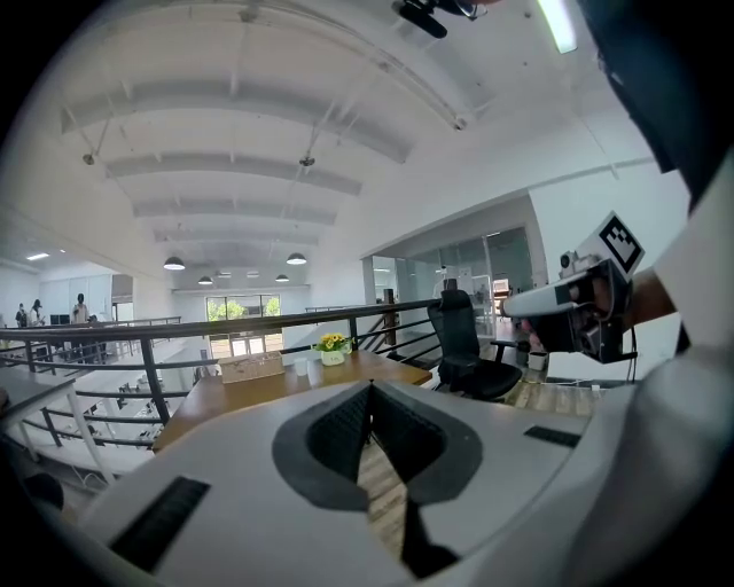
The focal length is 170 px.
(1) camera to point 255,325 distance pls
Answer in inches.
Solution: roughly 36 inches
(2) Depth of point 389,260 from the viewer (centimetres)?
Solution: roughly 562 centimetres
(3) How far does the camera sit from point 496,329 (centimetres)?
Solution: roughly 358 centimetres
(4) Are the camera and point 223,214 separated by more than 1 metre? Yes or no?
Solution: yes
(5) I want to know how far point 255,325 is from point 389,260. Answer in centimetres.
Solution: roughly 505 centimetres
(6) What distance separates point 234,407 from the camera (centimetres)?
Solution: roughly 46 centimetres
